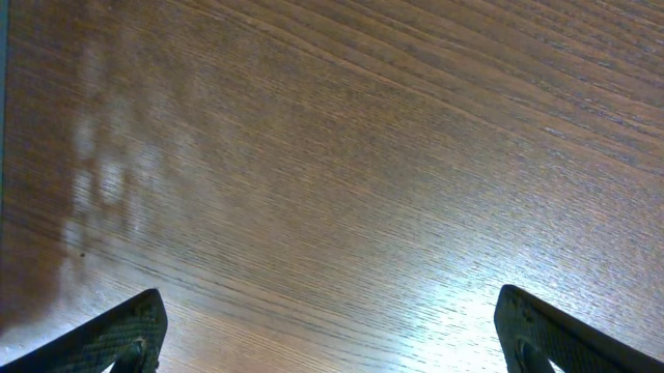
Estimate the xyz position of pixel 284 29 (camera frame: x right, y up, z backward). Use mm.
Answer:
(-23, 74, -157)

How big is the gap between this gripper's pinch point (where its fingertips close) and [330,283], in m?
0.109

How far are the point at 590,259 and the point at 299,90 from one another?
17.3 centimetres

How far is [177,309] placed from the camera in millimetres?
226

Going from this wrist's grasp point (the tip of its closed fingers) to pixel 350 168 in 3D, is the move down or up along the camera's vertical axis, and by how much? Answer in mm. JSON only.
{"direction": "up", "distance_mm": 43}

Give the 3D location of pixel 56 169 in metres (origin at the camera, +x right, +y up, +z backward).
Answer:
(-0.167, 0.011, -0.201)

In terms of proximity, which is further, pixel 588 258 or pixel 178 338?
pixel 178 338

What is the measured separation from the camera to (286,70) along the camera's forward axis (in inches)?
6.41

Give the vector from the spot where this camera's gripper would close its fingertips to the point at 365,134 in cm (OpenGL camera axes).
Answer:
(1.7, 6.0, -7.3)

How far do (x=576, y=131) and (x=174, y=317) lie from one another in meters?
0.260

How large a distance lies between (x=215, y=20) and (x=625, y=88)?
18.8 cm

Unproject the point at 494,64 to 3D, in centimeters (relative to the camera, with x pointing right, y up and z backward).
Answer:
(7.2, 5.5, -14.9)

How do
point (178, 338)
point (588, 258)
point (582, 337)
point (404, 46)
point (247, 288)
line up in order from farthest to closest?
point (178, 338) > point (247, 288) > point (588, 258) > point (404, 46) > point (582, 337)

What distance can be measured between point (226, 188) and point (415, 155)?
10.4cm

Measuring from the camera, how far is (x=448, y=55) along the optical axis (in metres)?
0.151

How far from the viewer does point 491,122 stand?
158 millimetres

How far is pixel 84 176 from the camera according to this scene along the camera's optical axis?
200 mm

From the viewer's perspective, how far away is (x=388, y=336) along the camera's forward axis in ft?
0.684

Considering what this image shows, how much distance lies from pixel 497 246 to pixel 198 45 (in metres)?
0.184

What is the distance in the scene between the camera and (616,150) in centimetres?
15.4

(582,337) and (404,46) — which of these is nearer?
(582,337)

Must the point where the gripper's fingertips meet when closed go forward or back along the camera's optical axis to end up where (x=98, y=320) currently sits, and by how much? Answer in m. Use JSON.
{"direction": "back", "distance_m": 0.023}

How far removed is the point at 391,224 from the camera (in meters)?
0.182

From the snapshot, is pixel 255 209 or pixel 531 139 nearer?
pixel 531 139

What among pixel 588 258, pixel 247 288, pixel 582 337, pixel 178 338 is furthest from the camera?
pixel 178 338

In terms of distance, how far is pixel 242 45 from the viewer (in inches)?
6.37

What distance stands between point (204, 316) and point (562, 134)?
23.3cm
